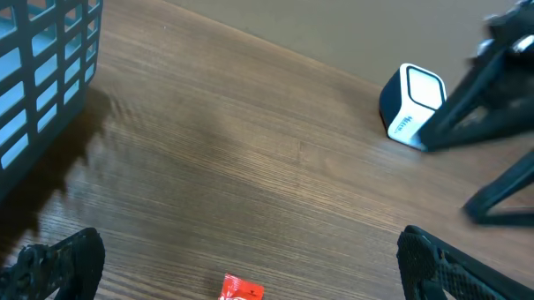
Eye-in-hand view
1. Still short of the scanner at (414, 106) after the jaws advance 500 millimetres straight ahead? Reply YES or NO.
NO.
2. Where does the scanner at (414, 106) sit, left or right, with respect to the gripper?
The scanner at (414, 106) lies to the gripper's right.
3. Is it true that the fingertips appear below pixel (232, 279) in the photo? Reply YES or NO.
NO.
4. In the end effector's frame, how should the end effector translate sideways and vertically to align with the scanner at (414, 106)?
It's 250 millimetres to the right and 72 millimetres down in the gripper's frame.
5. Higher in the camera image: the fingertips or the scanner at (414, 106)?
The scanner at (414, 106) is higher in the camera image.
